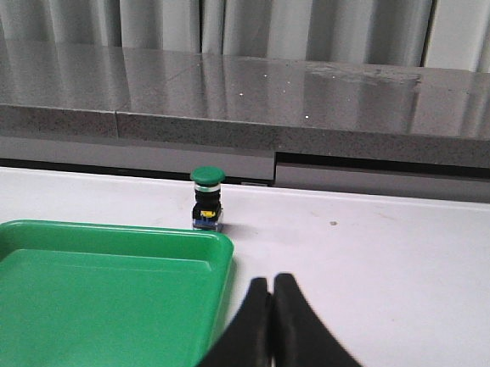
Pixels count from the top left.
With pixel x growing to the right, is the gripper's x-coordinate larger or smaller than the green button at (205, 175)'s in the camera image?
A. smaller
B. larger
B
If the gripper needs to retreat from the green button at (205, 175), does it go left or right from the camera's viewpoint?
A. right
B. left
A
